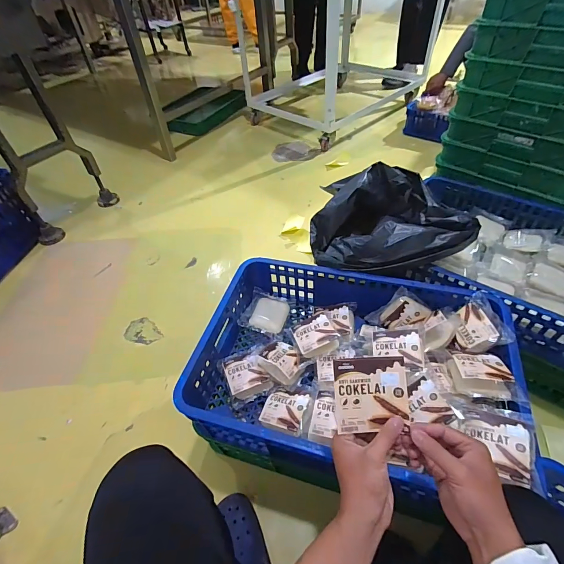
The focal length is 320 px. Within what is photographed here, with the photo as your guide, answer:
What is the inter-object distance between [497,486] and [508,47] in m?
0.946

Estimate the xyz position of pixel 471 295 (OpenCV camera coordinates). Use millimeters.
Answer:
(421, 29, 720)

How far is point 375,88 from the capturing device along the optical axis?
7.895 feet

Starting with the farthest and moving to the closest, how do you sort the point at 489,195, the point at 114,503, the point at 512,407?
1. the point at 489,195
2. the point at 512,407
3. the point at 114,503

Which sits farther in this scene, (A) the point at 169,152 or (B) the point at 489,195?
(A) the point at 169,152

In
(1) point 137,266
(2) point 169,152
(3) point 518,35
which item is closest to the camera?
(3) point 518,35

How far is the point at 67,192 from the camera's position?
1.458 meters

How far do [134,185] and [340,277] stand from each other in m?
1.372

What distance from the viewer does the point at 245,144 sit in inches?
74.83

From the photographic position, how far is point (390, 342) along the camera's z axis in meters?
0.659

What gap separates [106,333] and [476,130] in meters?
1.290

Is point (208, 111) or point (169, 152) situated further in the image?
point (208, 111)

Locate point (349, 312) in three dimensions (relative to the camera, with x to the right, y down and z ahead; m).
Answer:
(0.172, 0.078, 0.819)

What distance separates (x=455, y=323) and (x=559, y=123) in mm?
584

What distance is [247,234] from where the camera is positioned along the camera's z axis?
135.1 cm

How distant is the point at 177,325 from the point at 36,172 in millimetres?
947

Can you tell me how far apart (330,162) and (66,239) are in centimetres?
131.2

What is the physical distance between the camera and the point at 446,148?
102.7 cm

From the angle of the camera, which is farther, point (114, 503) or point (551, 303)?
point (551, 303)

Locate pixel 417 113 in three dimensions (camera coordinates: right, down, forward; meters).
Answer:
(0.728, -0.905, 1.741)

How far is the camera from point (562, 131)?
0.802 meters

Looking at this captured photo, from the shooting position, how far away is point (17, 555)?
66.6cm

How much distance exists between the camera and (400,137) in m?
1.841
